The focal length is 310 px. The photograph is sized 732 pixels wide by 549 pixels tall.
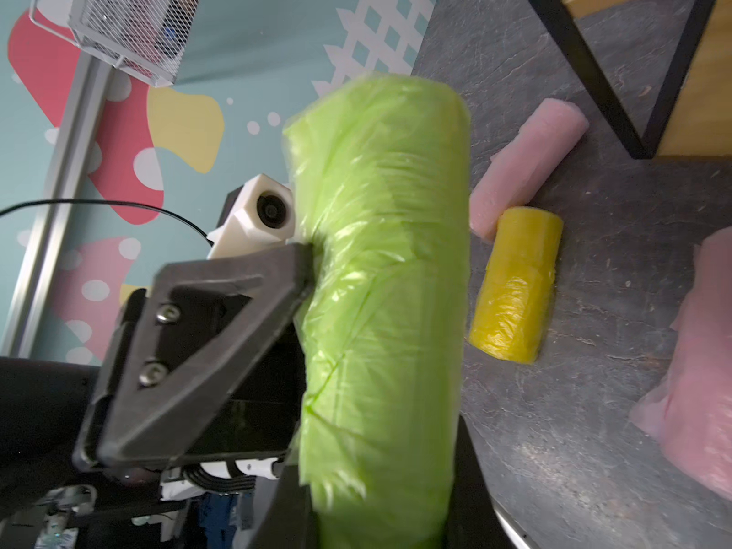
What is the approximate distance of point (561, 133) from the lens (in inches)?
10.94

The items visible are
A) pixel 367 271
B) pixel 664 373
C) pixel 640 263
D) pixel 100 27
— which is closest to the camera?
pixel 367 271

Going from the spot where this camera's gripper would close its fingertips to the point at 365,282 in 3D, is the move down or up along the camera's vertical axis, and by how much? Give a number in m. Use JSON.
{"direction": "up", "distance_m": 0.046}

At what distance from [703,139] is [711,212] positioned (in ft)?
0.174

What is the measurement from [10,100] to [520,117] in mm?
609

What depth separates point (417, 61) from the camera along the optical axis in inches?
21.94

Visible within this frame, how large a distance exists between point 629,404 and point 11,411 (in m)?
0.362

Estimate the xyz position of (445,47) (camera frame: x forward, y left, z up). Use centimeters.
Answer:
(50.3, -13.4, 35.6)

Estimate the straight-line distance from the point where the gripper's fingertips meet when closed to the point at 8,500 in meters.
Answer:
0.156

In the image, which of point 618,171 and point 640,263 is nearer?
point 640,263

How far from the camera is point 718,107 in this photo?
0.218m

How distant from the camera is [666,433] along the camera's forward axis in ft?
0.599

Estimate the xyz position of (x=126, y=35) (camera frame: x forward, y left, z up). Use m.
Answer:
(0.330, 0.259, 0.241)

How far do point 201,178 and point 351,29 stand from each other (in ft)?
1.180

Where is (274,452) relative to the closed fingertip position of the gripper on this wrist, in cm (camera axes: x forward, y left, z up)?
(2.9, 3.9, -1.8)

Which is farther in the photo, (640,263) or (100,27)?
(100,27)

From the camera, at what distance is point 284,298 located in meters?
0.091

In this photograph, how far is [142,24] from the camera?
0.325m

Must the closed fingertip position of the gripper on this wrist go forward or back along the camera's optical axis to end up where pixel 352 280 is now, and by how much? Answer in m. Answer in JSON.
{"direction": "back", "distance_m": 0.025}

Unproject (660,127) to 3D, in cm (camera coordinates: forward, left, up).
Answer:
(24.0, -24.0, 11.1)

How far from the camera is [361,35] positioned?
1.807 ft

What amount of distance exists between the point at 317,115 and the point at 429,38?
59.7cm

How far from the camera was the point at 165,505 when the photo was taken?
19.1cm

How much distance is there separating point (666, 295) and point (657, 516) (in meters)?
0.142

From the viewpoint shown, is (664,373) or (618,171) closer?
(664,373)

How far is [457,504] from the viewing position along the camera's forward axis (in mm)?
70

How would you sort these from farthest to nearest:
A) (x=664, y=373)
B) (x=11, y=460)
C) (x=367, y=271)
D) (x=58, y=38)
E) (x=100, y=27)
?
(x=58, y=38)
(x=100, y=27)
(x=664, y=373)
(x=11, y=460)
(x=367, y=271)
